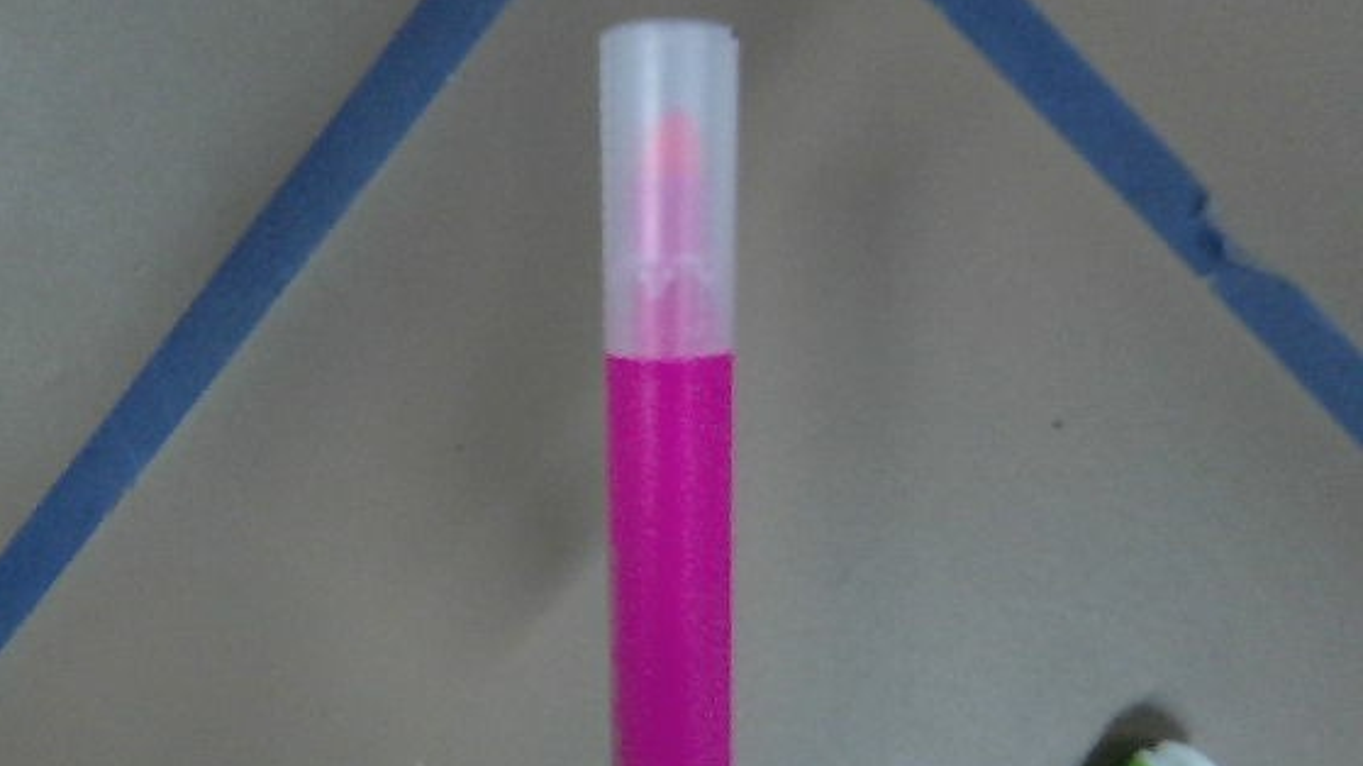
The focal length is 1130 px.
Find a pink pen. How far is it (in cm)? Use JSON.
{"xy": [666, 69], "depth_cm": 12.2}
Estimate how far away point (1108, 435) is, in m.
0.189
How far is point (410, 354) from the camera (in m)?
0.186
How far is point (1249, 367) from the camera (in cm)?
18.5
